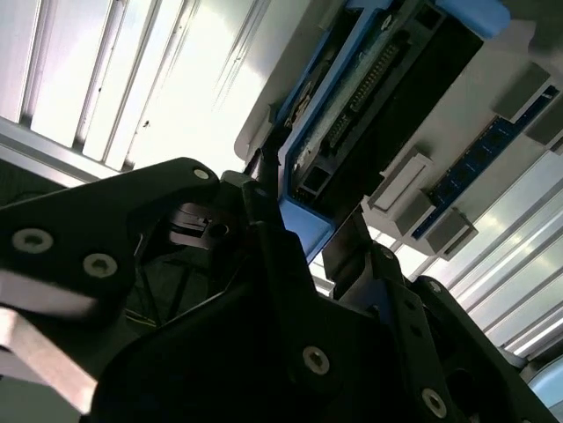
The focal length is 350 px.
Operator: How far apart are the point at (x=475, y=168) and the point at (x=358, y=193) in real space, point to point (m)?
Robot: 0.179
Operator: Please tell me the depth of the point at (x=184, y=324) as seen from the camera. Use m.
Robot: 0.068
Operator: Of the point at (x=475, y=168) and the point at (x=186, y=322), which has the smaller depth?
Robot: point at (x=186, y=322)
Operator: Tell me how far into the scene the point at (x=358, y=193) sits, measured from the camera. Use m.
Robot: 0.113
